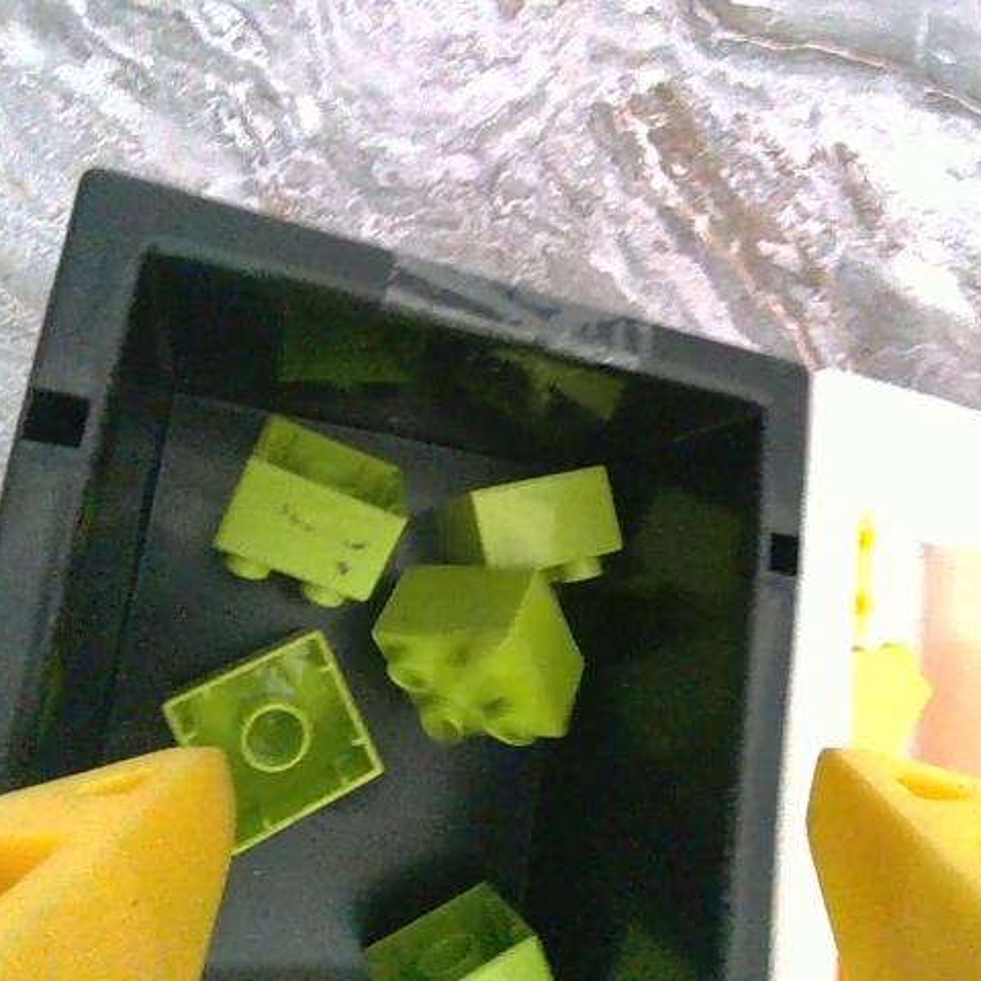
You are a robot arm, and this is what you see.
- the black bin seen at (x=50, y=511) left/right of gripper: left
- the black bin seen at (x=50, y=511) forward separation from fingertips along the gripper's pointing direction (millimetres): 19
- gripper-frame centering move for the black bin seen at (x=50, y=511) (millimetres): left by 58, then up by 27
